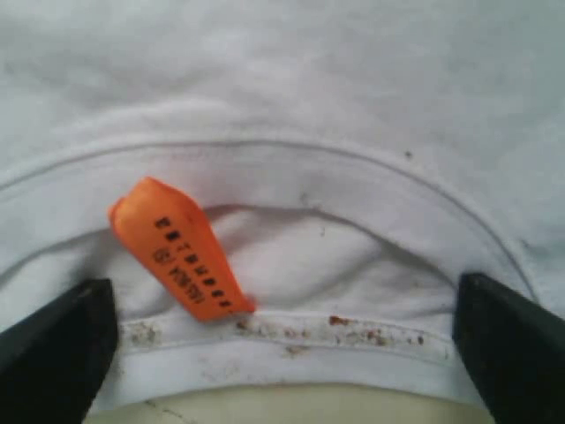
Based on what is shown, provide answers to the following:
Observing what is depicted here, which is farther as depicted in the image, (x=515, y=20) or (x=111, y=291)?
(x=111, y=291)

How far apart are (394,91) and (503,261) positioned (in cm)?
5.4

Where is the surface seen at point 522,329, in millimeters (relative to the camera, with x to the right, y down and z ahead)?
(50, 28, 91)

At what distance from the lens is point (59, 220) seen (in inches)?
4.01

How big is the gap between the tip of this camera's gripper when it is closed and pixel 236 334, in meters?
0.02

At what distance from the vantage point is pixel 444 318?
12.2cm

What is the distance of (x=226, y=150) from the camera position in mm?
99

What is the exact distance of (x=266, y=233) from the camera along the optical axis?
110 millimetres

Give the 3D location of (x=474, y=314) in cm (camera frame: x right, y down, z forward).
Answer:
(4.8, 3.0, 10.9)

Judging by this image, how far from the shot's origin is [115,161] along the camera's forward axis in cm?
9.8

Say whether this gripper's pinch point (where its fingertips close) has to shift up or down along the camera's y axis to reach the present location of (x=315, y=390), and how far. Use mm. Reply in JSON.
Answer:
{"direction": "down", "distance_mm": 28}

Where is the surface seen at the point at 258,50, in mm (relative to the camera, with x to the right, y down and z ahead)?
(-5, -30, 93)

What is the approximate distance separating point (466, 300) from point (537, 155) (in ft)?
0.13

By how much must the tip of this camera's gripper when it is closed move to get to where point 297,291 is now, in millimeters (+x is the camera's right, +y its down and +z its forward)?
(3, -6, -7)

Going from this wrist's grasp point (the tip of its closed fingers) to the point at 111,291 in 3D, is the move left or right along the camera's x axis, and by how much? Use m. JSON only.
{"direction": "left", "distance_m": 0.047}

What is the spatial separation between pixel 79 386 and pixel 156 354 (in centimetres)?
2.6

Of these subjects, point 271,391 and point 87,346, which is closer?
point 87,346

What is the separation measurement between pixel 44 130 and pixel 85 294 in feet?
0.13

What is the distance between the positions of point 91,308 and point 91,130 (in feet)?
0.14

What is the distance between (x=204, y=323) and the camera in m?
0.12

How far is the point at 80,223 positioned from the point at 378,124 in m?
0.07

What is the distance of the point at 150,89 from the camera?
94mm

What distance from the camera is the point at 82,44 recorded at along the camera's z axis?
9.0 cm

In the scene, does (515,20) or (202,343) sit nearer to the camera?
(515,20)

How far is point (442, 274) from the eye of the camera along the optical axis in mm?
115
